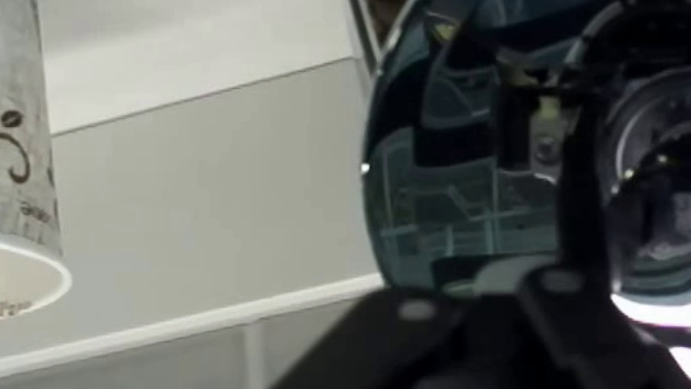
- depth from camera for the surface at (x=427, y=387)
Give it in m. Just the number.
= 0.113
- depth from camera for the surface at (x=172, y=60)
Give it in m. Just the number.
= 0.426
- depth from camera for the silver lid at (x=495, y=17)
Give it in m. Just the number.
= 0.164
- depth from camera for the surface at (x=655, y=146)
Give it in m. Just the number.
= 0.156
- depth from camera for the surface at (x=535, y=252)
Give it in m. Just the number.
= 0.178
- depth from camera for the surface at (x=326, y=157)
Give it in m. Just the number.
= 0.430
